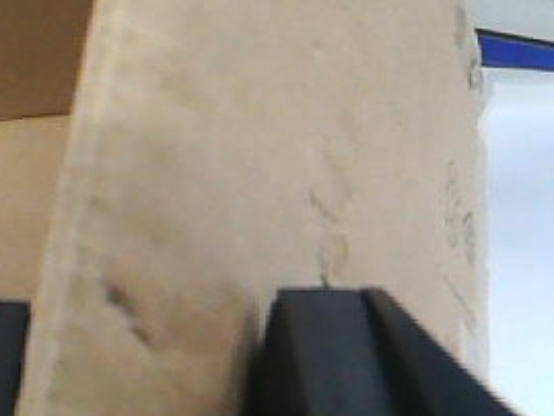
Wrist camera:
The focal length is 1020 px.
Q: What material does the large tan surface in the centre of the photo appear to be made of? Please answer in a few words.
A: Brown cardboard
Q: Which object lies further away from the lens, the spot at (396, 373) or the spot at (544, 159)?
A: The spot at (544, 159)
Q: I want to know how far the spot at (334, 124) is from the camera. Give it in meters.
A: 0.140 meters
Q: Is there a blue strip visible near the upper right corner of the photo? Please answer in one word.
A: Yes
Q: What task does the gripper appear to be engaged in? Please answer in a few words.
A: Handling a box flap
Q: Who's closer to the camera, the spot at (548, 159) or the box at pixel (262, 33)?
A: The box at pixel (262, 33)
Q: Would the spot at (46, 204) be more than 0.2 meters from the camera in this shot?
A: Yes
